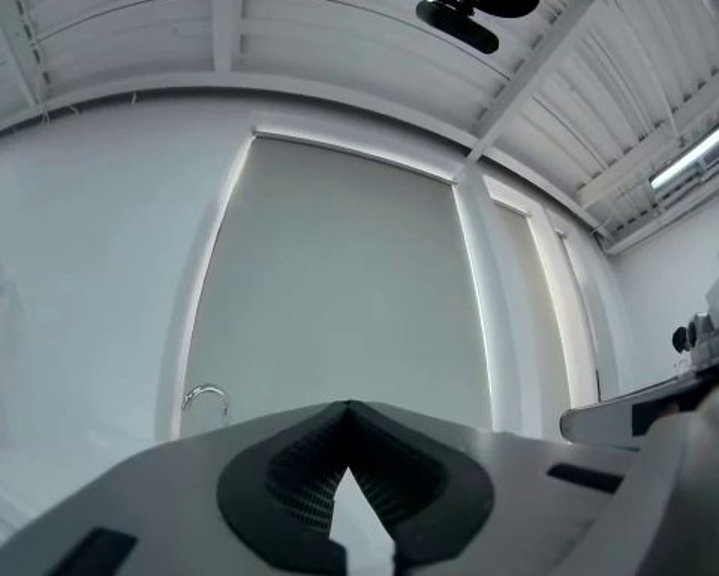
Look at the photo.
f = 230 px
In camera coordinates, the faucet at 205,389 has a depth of 512 millimeters.
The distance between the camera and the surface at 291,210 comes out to 1160 millimeters.
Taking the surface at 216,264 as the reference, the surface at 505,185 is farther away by 807 millimeters.
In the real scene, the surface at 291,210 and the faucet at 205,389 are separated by 954 millimeters, point to point.
